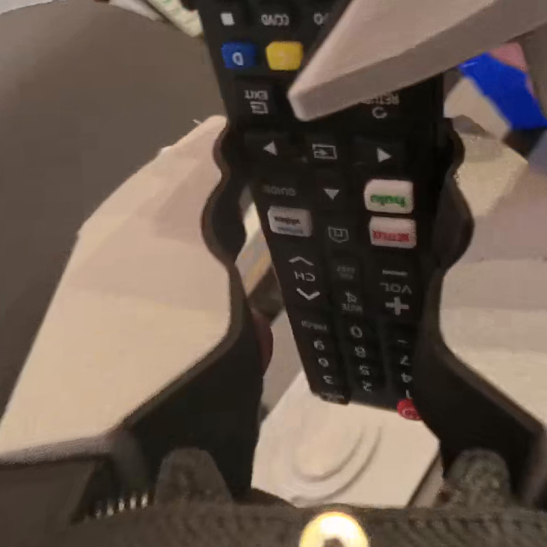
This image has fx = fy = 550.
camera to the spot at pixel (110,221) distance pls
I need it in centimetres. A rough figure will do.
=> Looks like 10cm.
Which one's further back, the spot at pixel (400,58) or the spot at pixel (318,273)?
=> My answer is the spot at pixel (318,273).
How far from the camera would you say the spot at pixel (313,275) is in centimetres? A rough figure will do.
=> It's 13cm away.
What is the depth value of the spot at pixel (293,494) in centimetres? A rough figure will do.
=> Somewhere near 42cm.
